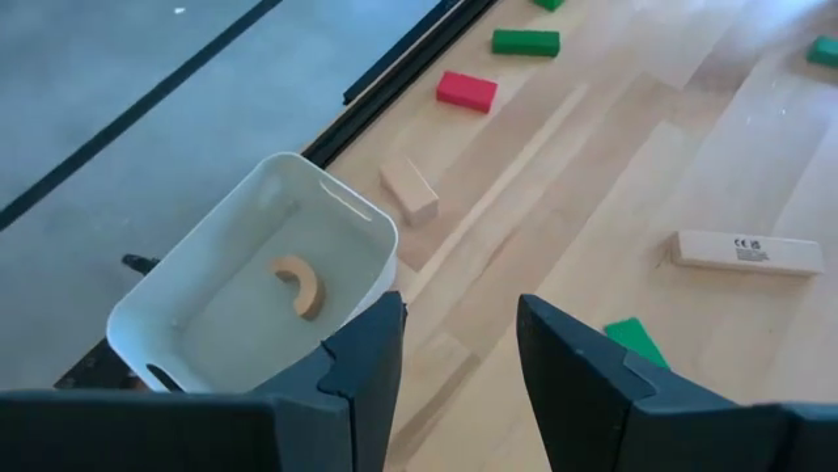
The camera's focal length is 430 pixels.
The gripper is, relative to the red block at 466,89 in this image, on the left.
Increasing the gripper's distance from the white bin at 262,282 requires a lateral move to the right.
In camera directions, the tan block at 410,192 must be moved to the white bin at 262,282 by 5 in to the left, 3 in down and 0 in back.
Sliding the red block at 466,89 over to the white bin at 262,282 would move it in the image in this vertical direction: down.
